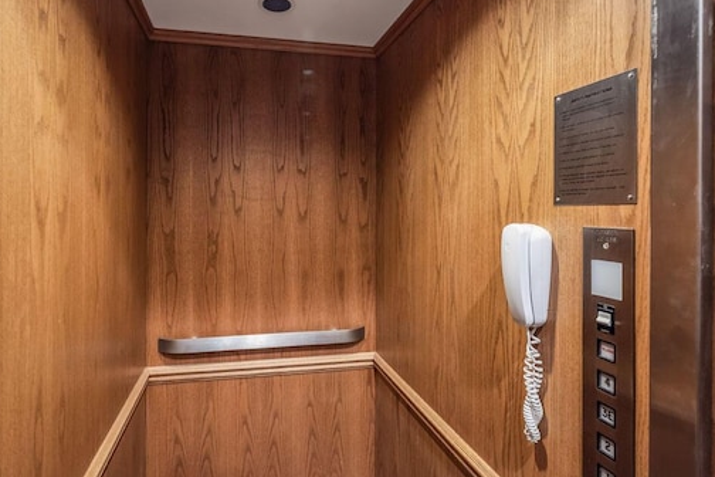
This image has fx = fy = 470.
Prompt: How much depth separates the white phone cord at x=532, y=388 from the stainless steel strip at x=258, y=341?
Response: 32.6 inches

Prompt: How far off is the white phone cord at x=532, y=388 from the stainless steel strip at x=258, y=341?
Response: 42.3 inches

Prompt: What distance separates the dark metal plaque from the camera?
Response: 35.9 inches

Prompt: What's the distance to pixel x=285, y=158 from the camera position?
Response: 74.5 inches

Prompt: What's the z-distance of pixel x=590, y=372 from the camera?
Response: 36.2 inches

